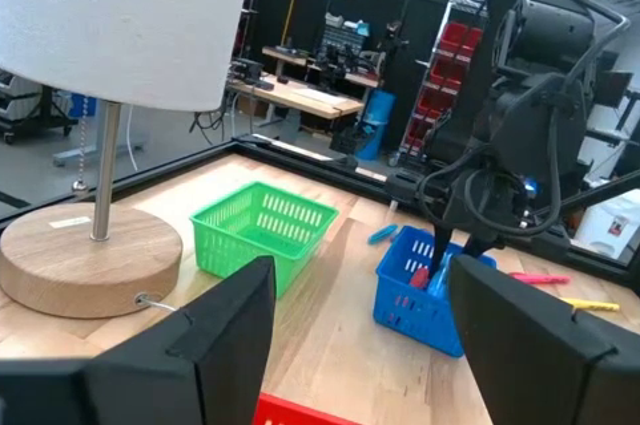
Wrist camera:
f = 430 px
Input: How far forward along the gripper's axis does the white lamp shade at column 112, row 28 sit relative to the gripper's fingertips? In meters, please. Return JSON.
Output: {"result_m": 0.185}
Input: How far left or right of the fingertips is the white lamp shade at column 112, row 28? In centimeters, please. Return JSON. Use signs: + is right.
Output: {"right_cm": -14.2}
